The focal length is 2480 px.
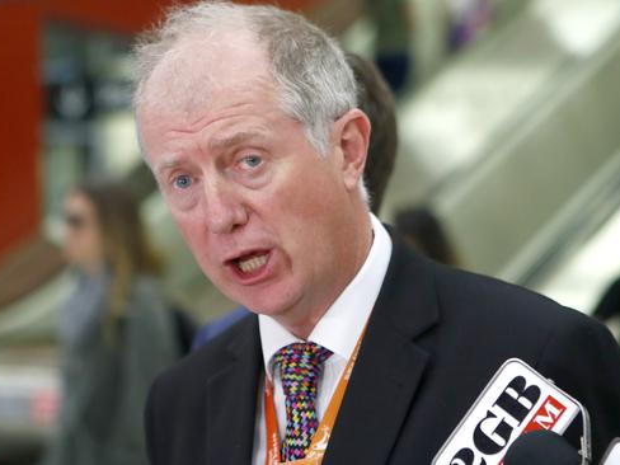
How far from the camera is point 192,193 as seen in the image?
3.33m

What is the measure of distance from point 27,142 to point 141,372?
11029mm

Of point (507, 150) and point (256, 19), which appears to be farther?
point (507, 150)

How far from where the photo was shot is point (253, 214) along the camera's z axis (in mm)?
3255

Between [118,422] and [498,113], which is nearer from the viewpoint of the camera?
[118,422]

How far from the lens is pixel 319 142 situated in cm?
331

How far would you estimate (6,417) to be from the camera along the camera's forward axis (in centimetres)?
1435

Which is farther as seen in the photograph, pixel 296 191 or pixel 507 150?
pixel 507 150

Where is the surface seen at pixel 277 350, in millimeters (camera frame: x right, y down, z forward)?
(-46, 168, 3558)

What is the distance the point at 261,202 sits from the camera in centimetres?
323

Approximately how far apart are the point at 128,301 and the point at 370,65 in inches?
179

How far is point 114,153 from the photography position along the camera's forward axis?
23083 millimetres

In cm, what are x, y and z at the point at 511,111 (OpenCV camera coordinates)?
(174, -105, 2146)

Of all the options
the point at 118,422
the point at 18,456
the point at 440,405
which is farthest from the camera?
the point at 18,456

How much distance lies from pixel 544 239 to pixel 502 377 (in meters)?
15.2

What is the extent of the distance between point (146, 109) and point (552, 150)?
16193 mm

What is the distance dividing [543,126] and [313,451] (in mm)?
16545

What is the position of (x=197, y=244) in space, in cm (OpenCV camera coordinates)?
(-15, 2, 337)

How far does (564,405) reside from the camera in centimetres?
269

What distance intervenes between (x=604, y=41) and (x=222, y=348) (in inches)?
673

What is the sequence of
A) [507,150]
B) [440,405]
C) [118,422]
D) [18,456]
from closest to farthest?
[440,405] → [118,422] → [18,456] → [507,150]

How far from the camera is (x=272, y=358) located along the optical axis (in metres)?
3.57

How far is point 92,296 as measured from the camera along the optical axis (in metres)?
9.23
